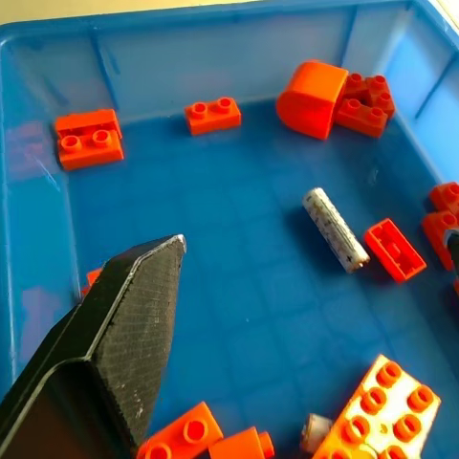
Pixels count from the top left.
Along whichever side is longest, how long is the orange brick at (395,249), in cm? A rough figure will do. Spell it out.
three centimetres

